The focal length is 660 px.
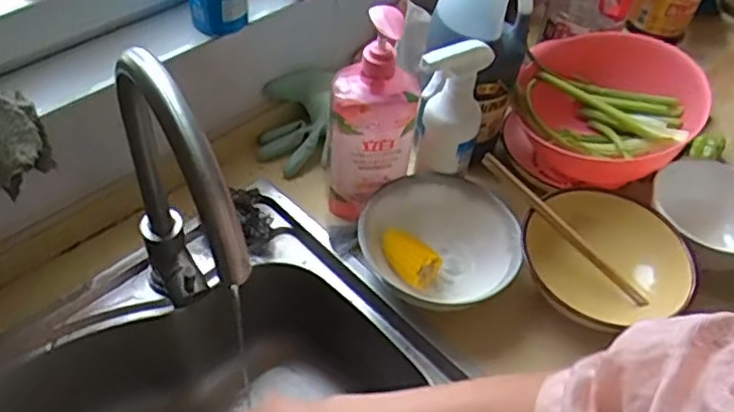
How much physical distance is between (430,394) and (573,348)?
0.284 meters

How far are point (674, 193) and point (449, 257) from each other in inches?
11.15

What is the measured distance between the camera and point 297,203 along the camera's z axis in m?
0.808

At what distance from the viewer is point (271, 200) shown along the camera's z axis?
799 mm

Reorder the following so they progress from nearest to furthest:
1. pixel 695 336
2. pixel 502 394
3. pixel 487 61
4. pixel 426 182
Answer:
pixel 695 336 → pixel 502 394 → pixel 487 61 → pixel 426 182

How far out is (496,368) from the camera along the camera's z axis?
2.226ft

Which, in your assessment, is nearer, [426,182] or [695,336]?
[695,336]

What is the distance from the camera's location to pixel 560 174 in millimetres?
832

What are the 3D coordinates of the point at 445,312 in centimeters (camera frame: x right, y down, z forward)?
(8.1, 10.9, 68.4)

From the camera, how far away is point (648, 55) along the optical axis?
813 millimetres

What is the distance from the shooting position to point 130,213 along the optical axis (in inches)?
28.99

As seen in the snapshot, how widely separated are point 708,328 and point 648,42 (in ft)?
1.821

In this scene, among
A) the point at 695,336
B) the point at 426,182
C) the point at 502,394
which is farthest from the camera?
the point at 426,182

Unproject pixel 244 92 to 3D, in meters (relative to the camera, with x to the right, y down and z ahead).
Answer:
(-0.151, -0.140, 0.813)

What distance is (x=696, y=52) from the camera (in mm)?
1107

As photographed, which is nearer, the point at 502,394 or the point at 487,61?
the point at 502,394

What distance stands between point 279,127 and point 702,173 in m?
0.512

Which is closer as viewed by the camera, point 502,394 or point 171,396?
point 502,394

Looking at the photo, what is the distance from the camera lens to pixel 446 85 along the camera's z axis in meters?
0.691

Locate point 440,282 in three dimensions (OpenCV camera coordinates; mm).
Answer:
(82, 86, 745)

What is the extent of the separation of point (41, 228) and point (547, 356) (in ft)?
1.816

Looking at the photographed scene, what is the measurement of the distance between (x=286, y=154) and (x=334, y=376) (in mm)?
287

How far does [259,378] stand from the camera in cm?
83.0
